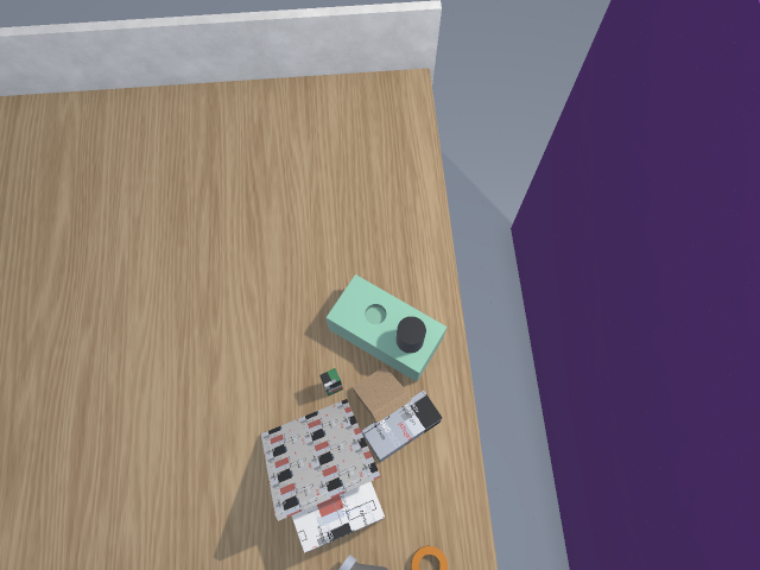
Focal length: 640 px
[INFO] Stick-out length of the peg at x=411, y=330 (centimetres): 5.4
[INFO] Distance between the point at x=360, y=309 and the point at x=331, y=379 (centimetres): 12.8
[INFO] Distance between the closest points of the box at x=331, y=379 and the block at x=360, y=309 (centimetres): 6.5
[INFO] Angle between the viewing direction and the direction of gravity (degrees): 21
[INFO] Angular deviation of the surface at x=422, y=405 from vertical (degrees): 90
